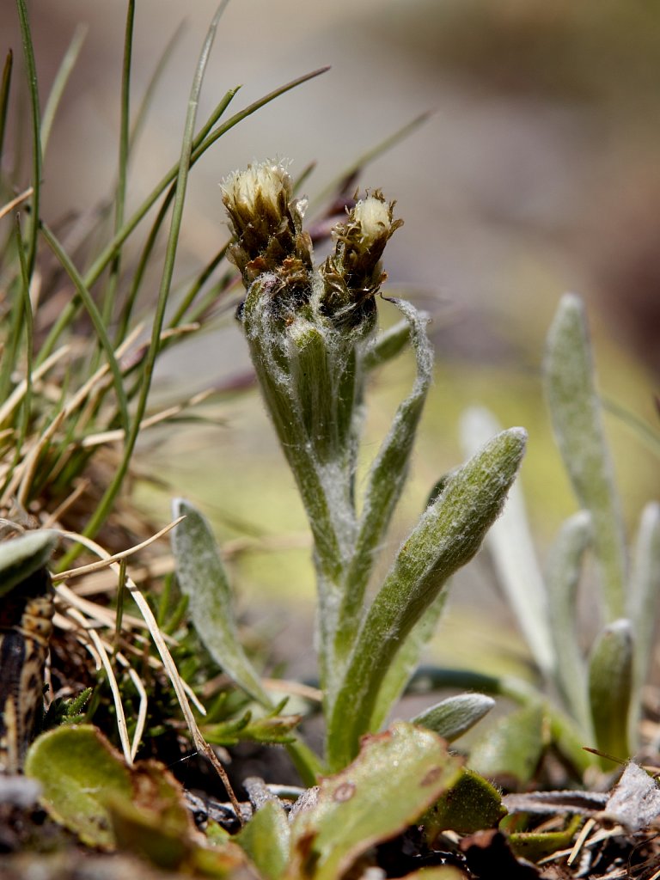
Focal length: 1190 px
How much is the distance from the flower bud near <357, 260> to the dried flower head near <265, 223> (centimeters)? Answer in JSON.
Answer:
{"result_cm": 0.5}
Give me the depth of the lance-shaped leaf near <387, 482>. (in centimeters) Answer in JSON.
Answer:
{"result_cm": 6.6}
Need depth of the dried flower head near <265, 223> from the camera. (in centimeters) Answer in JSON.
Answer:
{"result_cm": 5.9}
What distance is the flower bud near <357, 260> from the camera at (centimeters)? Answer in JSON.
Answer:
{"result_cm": 5.8}
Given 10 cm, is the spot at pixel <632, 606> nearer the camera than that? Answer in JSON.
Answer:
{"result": true}
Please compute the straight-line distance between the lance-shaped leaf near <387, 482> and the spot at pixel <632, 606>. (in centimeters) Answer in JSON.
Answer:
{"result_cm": 2.7}
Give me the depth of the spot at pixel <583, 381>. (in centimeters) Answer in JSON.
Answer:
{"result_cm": 8.5}
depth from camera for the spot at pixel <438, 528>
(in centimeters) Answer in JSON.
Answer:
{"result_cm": 6.0}
